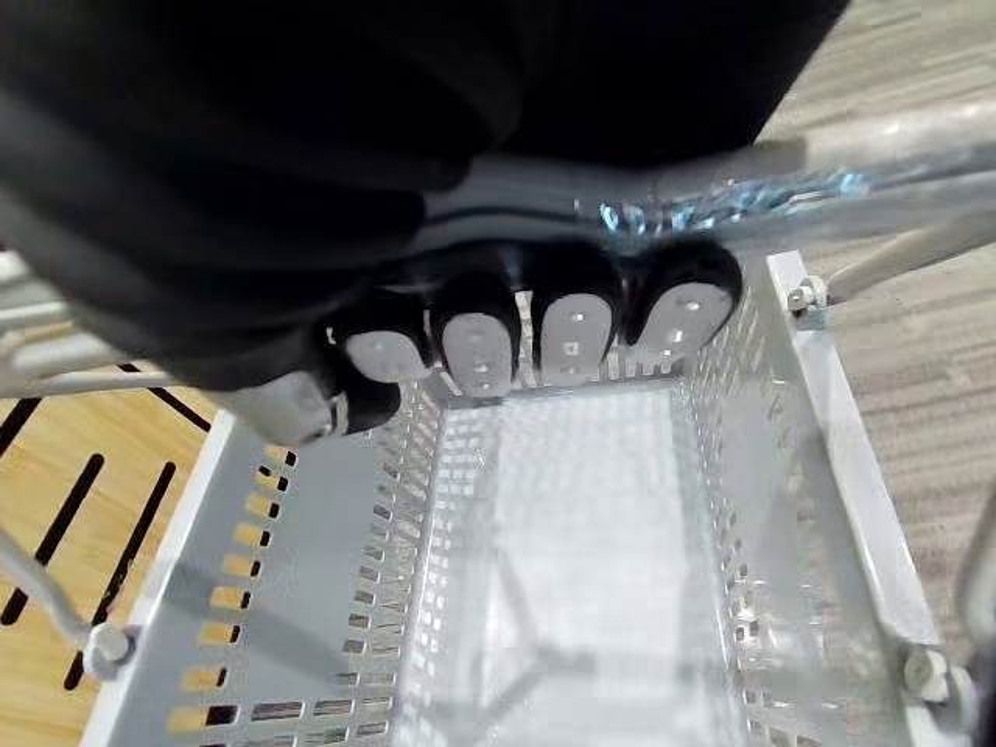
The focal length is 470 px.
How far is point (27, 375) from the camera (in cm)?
10.1
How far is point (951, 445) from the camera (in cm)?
59.7
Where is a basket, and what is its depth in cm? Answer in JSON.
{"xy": [610, 512], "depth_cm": 34.7}
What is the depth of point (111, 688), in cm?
14.8
